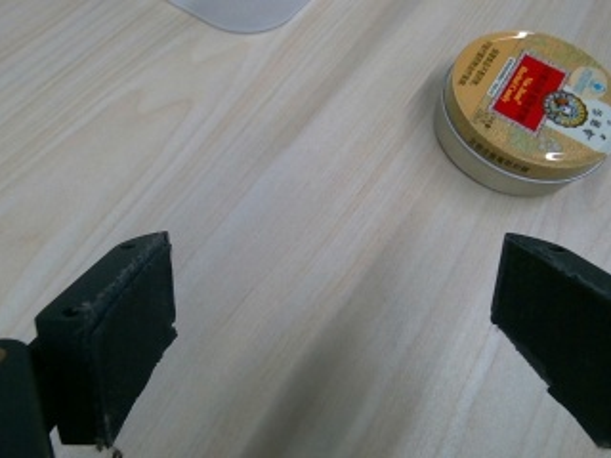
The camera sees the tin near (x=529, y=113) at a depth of 16.1 centimeters.
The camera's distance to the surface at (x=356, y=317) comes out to 14.9 centimeters.
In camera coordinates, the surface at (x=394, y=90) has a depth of 19.2 centimeters.
